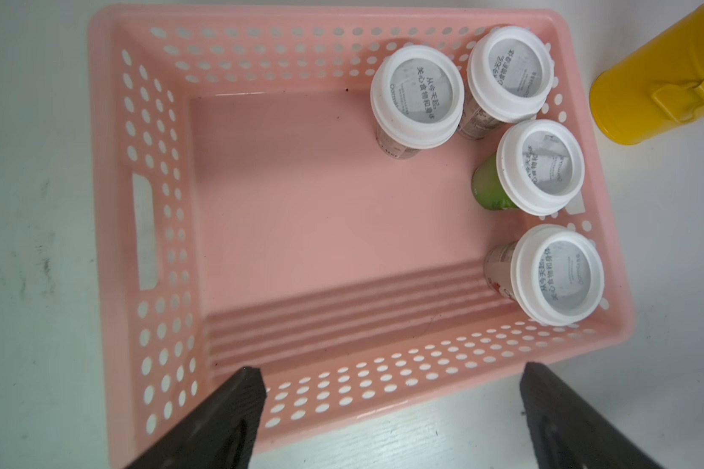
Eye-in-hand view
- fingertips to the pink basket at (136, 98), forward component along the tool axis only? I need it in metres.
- 0.136 metres forward.
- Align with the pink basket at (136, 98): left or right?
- Left, as far as I can tell.
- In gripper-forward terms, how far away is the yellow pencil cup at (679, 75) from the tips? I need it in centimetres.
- Roughly 22.2 centimetres.
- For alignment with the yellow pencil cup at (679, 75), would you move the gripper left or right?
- That's right.
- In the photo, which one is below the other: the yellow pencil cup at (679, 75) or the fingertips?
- In the photo, the fingertips are below the yellow pencil cup at (679, 75).
